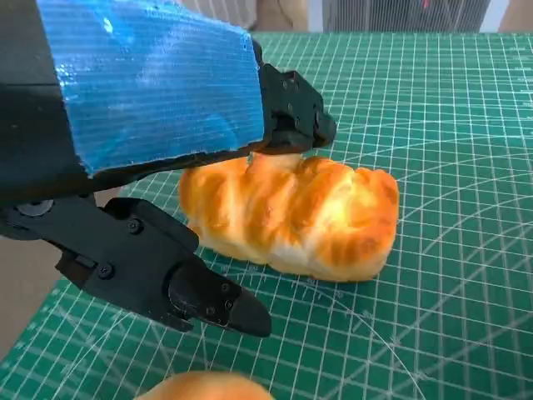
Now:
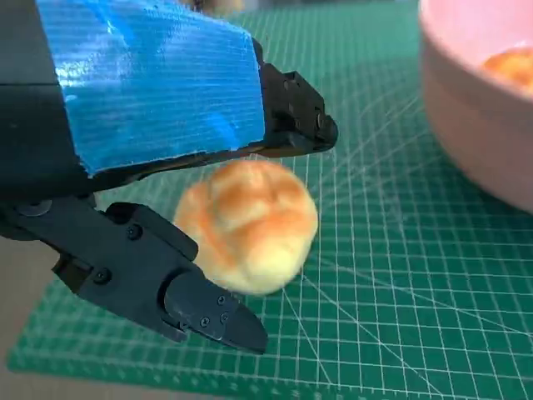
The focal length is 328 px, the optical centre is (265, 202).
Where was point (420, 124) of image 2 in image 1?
[528, 293]
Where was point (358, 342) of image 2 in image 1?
out of view
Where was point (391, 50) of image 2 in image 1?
[485, 126]
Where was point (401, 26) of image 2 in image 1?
[506, 82]
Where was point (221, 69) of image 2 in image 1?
moved
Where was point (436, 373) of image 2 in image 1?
out of view
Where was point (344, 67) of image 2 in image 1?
[409, 148]
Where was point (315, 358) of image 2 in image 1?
out of view
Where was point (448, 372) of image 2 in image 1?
out of view
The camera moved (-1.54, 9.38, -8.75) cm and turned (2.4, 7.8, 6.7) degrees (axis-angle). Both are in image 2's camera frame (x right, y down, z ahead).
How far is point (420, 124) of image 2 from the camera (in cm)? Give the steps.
Same point in image 1: (528, 293)
Lens distortion: small
With the camera's turn undone = (528, 293) rotated by (-2.4, -7.8, -6.7) degrees = (472, 272)
Parallax in y = 272 - 124 = 148 px
Pixels from centre = 272 - 202 = 70 px
Depth = (focal length · move down - pixels from centre · move ahead) / parallax = (328 · 9.38 - 70 · (-8.75)) / 148 = (3076.64 - (-612.5)) / 148 = 3689.14 / 148 = 24.9 cm
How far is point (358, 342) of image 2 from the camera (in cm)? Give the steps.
Same point in image 1: out of view, so can't triangulate
Depth ≈ 15.8 cm
